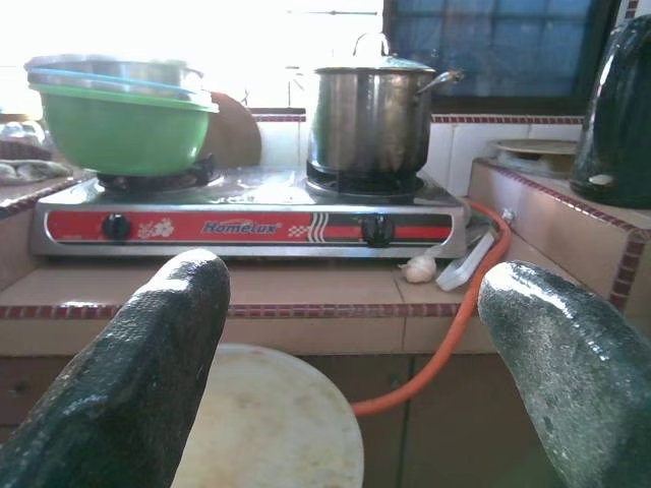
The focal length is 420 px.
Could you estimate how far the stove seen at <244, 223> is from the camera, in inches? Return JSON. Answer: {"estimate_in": 23.8}
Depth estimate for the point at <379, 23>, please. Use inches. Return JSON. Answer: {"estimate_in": 40.4}
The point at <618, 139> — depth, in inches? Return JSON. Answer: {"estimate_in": 22.6}
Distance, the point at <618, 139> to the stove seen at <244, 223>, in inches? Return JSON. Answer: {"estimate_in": 21.4}
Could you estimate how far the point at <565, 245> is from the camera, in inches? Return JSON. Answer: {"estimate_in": 24.9}
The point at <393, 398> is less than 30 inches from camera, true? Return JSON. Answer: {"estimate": true}
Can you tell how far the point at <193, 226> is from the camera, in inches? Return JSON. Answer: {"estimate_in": 23.7}
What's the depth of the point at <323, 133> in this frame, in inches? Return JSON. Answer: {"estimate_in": 26.8}
